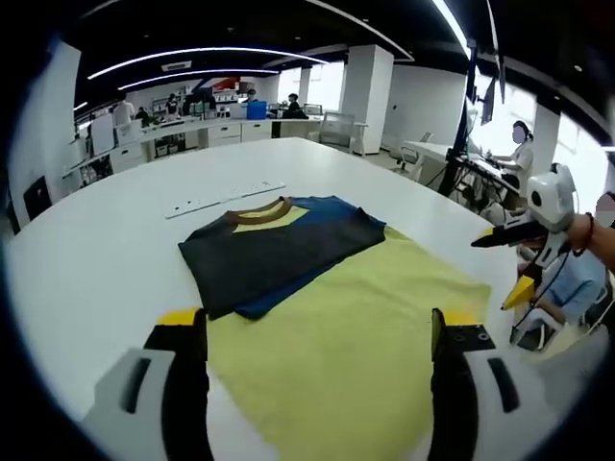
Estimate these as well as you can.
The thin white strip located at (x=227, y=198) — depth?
427 millimeters.
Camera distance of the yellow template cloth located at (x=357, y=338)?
185 millimeters.
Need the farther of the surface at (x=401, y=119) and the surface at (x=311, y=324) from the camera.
The surface at (x=401, y=119).
